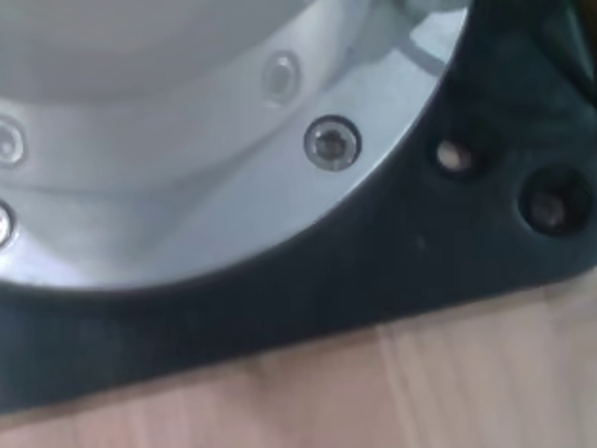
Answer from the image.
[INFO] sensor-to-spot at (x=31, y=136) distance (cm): 15.7
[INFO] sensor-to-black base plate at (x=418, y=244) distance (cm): 19.1
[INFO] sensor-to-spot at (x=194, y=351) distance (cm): 18.5
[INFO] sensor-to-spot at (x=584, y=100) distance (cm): 19.7
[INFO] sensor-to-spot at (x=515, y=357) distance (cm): 19.3
